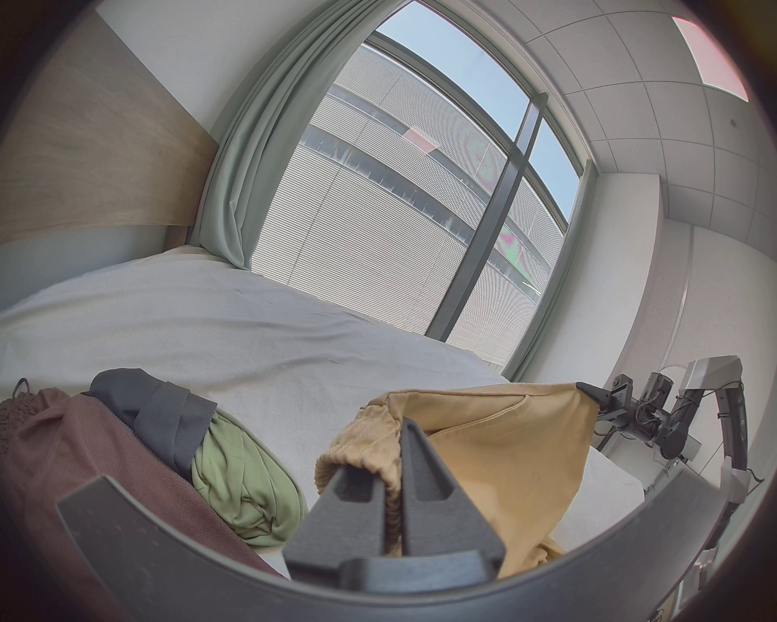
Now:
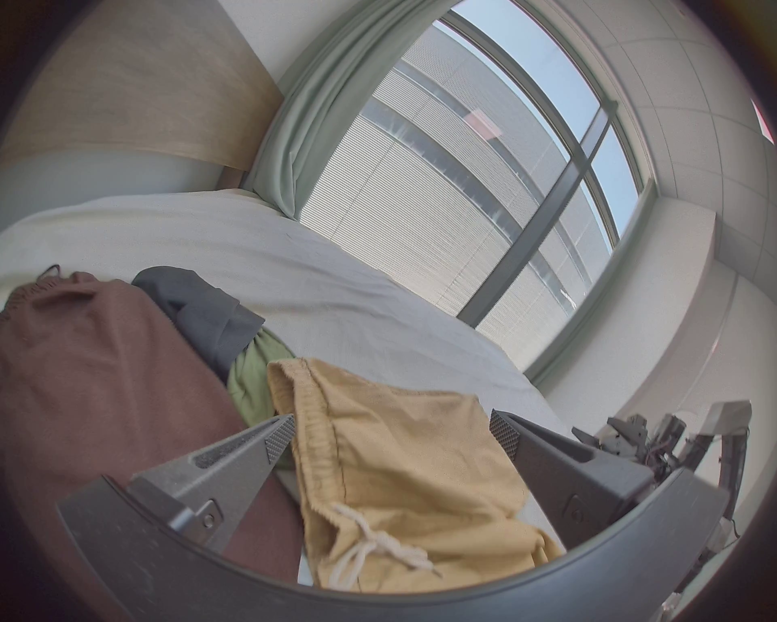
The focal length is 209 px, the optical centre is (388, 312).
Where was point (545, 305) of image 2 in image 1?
[511, 299]
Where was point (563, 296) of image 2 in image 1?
[527, 287]
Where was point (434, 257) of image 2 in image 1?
[393, 278]
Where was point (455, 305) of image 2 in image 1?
[424, 319]
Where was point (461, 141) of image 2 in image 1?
[400, 159]
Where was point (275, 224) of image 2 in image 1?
[224, 280]
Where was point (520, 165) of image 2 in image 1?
[462, 170]
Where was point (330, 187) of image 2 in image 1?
[277, 228]
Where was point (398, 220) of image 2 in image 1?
[351, 249]
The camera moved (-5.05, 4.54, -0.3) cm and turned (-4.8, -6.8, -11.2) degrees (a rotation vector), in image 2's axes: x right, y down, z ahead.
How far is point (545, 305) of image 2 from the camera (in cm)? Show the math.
Same point in image 1: (511, 299)
Lens distortion: too large to triangulate
Depth ≈ 152.4 cm
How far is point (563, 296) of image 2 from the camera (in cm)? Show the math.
Same point in image 1: (527, 287)
Lens distortion: too large to triangulate
Depth ≈ 152.7 cm
